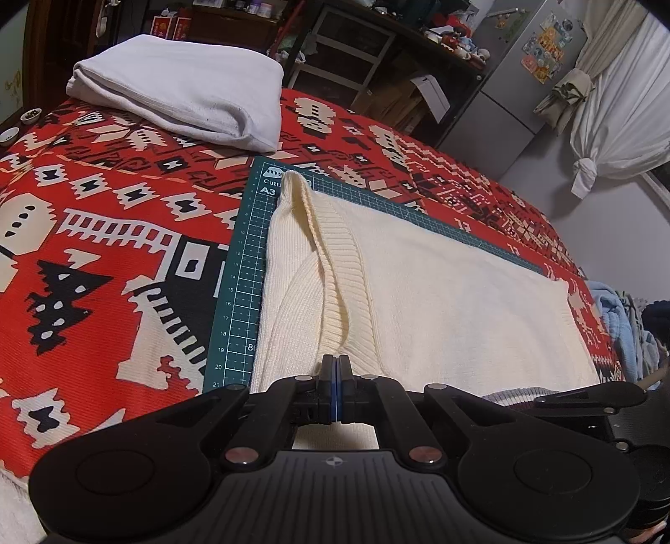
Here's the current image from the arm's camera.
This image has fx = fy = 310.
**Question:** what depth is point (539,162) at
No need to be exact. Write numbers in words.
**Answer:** One hundred forty-eight centimetres

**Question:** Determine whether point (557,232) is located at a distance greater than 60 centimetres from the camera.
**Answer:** Yes

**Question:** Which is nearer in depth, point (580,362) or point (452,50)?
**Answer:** Point (580,362)

